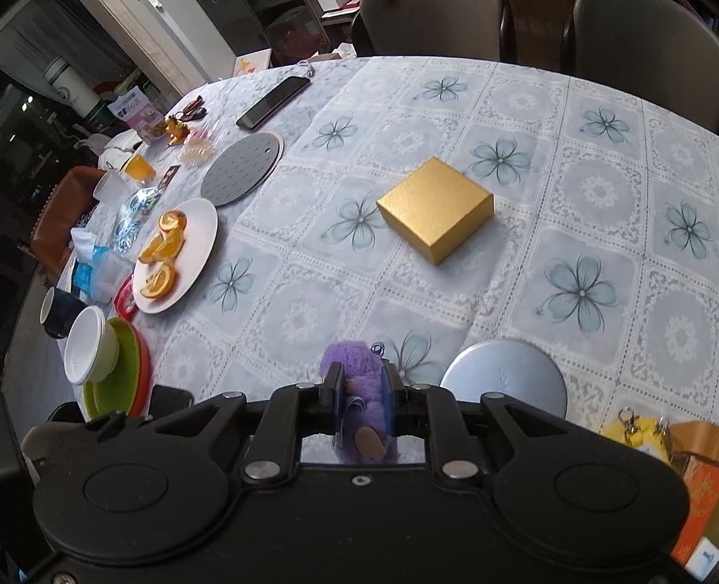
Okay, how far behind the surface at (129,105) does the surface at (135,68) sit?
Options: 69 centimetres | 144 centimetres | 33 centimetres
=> 144 centimetres
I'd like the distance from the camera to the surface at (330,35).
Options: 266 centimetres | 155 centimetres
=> 155 centimetres
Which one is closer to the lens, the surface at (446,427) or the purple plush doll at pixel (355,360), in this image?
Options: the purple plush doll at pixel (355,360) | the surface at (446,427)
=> the surface at (446,427)
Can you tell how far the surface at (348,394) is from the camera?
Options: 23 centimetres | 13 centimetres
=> 13 centimetres
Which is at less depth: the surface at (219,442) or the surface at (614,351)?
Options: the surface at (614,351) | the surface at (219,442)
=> the surface at (219,442)
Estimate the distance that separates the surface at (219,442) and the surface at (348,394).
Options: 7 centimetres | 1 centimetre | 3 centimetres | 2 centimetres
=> 7 centimetres
